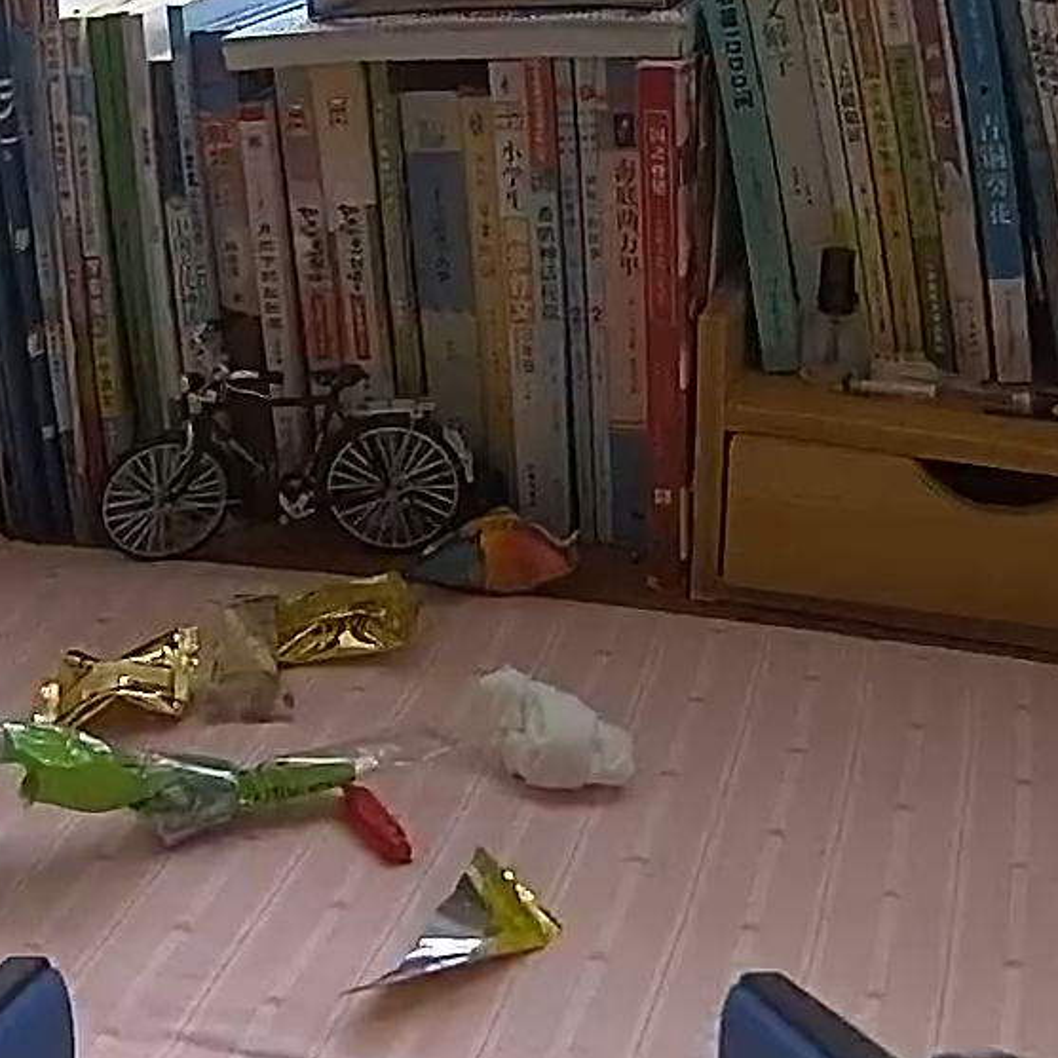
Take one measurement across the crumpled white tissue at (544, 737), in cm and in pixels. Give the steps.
Real size ≈ 6.4 cm
Edge pixels: (477, 704), (630, 781)
Size in the image = √((630 - 477)² + (781 - 704)²) = 171 px
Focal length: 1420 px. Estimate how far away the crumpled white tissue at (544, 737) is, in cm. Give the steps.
Depth = focal length · real size / size in the image = 1420 · 6.4 / 171 = 53.1 cm
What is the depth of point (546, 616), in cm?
62.6
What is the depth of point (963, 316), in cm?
59.0
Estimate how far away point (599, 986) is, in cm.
43.7
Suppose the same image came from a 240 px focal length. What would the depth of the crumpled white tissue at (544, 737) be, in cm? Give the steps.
Depth = focal length · real size / size in the image = 240 · 6.4 / 171 = 9.0 cm
